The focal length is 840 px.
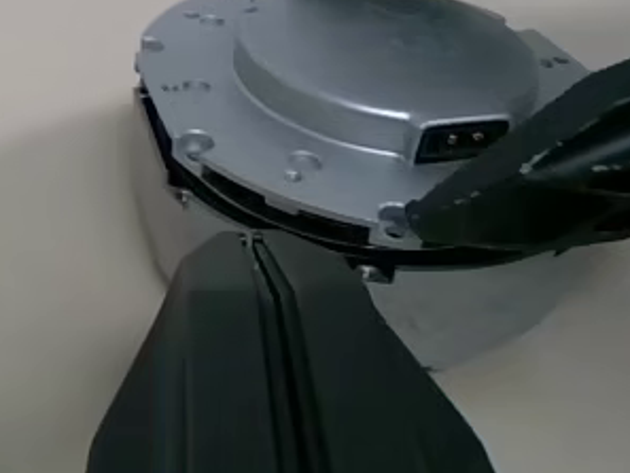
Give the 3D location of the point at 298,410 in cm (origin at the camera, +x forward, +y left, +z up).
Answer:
(6.5, 0.1, -1.3)

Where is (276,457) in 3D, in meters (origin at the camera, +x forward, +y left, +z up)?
(0.061, 0.003, -0.016)

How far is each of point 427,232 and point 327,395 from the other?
0.06m

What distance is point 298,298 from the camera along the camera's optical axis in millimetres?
75

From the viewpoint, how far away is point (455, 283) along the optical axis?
0.462 ft

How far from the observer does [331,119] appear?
13.6 cm

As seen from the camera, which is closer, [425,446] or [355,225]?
[425,446]

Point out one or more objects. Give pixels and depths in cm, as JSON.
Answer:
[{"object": "lid", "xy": [374, 71], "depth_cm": 14.3}, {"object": "pale round motor housing", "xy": [480, 319], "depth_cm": 15.1}]

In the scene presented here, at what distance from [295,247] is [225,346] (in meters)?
0.02

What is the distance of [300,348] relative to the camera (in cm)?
6.9

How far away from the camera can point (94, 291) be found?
16.3cm

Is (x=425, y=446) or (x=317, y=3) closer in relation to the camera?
(x=425, y=446)

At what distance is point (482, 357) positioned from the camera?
0.527 feet

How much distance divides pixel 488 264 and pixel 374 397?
3.05 inches

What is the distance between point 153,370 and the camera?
0.07 metres

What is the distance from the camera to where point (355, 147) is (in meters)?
0.14

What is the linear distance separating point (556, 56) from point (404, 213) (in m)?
0.06
